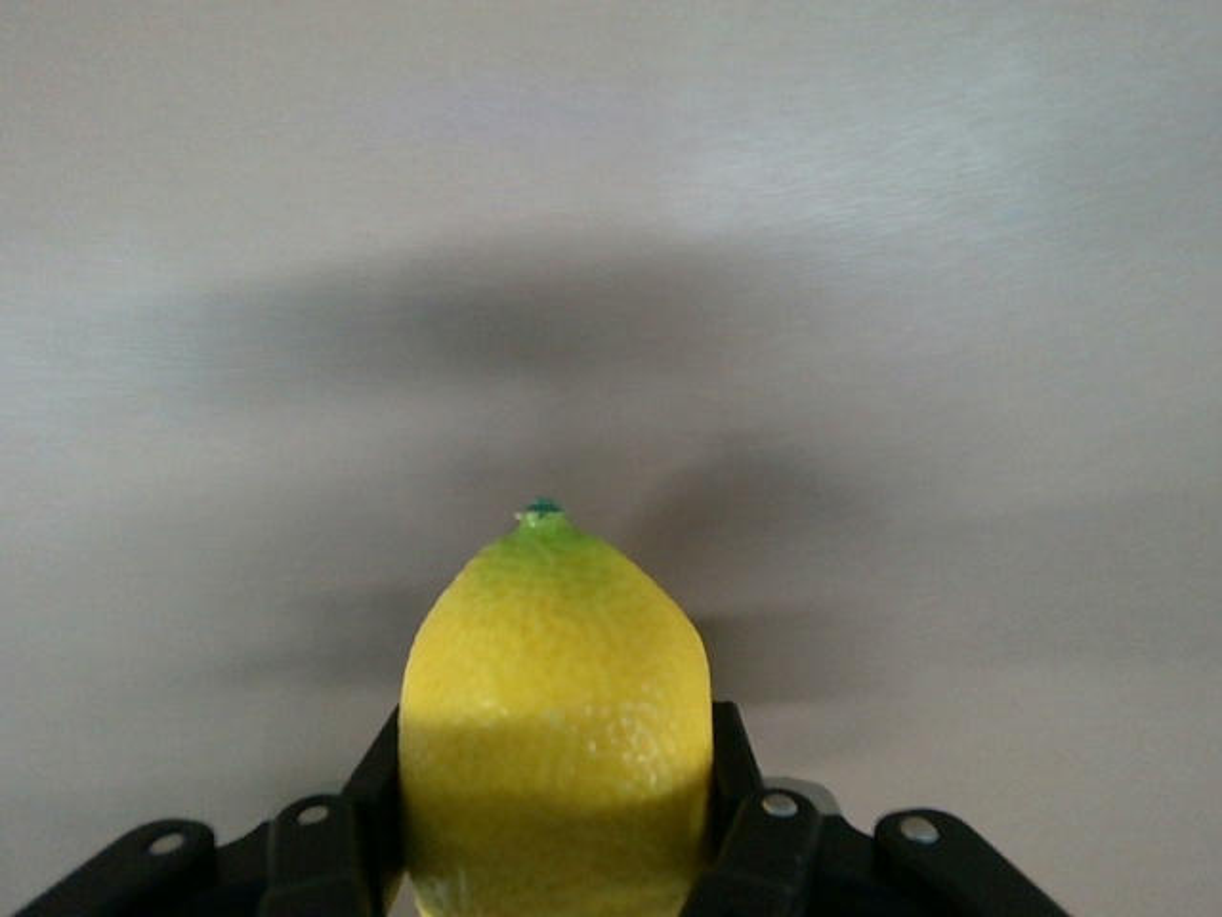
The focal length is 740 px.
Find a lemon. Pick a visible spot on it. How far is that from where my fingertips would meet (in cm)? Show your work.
Where the fingertips would meet: pixel (567, 730), depth ≈ 16.4 cm
Lemon: pixel (558, 726), depth ≈ 11.7 cm
Forward = object depth - fingertip depth = 11.7 - 16.4 = -4.7 cm
Right of the fingertips ≈ 0.2 cm
Down from the fingertips ≈ -1.8 cm
Straight-line distance = √(forward² + right² + down²) = √((-4.7)² + 0.2² + (-1.8)²) = 5.0 cm
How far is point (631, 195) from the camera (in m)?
0.168
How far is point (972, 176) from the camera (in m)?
0.160
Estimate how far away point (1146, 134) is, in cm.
15.4
